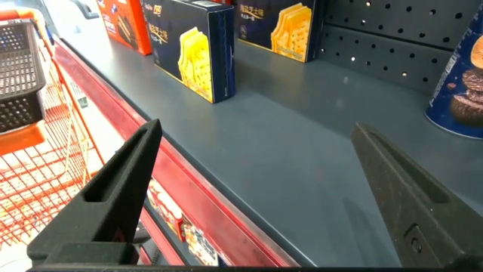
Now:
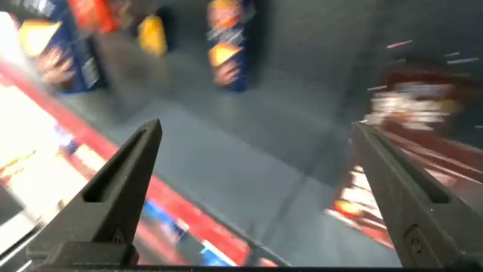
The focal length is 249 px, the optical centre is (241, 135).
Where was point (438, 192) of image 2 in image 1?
on the gripper
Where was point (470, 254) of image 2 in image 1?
on the gripper
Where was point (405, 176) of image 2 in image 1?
on the gripper
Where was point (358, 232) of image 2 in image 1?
out of view
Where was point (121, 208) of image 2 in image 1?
on the gripper
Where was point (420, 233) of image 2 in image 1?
on the gripper
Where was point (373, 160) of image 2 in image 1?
on the gripper
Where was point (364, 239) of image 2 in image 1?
out of view
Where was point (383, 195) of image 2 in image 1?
on the gripper
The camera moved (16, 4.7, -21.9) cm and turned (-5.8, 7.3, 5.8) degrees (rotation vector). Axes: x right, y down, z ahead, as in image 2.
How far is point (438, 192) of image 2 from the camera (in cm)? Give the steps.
In image 1: it moves with the camera, so can't triangulate
Depth ≈ 7.9 cm
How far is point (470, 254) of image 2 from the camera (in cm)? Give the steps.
In image 1: it moves with the camera, so can't triangulate
Depth ≈ 6.1 cm
